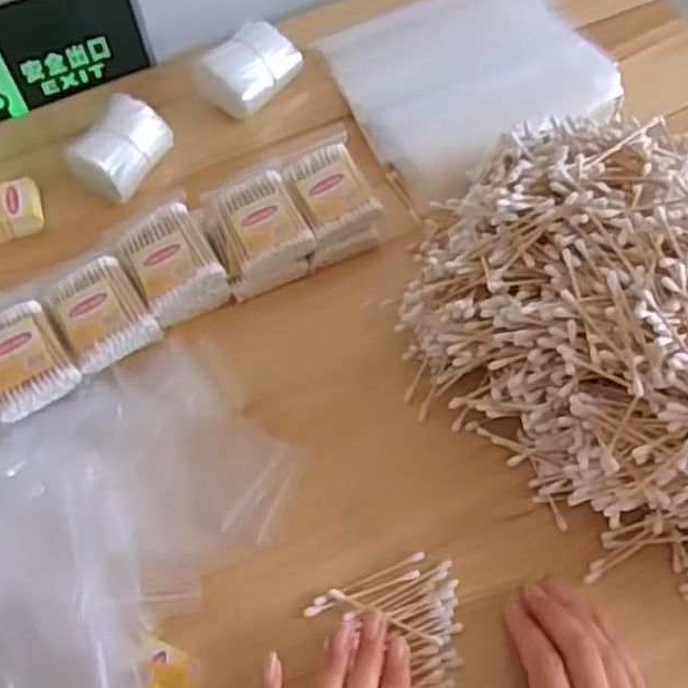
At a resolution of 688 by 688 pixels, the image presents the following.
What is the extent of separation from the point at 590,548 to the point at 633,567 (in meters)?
0.03

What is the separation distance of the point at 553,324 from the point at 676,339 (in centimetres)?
6.8

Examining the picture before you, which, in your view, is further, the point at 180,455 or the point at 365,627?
the point at 180,455

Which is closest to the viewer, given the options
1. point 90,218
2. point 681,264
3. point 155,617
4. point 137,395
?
point 681,264

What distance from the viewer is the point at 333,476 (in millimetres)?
521

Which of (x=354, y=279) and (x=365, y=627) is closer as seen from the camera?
(x=365, y=627)

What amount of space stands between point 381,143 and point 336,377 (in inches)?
8.08

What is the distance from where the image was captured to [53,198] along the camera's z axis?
64.8cm

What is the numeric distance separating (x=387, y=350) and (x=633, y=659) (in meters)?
0.24

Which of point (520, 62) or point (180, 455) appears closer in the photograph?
point (180, 455)

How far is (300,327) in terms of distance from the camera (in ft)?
1.86

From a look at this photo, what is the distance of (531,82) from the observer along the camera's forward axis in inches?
26.62

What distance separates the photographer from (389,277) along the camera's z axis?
581 mm

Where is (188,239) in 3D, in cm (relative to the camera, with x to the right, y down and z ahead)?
(-10.9, -7.3, 57.4)

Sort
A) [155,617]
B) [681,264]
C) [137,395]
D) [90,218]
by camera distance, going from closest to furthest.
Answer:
[681,264] < [155,617] < [137,395] < [90,218]

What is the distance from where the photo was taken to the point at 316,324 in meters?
0.57

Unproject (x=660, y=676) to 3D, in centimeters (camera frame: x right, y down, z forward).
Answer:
(17.7, 18.5, 44.5)

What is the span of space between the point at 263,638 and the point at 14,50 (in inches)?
19.65

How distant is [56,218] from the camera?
639mm

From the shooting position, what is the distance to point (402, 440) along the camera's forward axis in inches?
20.77

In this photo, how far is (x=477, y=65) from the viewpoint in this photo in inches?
27.20

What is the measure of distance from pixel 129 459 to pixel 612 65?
1.606 ft

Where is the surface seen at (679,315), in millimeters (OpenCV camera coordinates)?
(175, -15, 414)
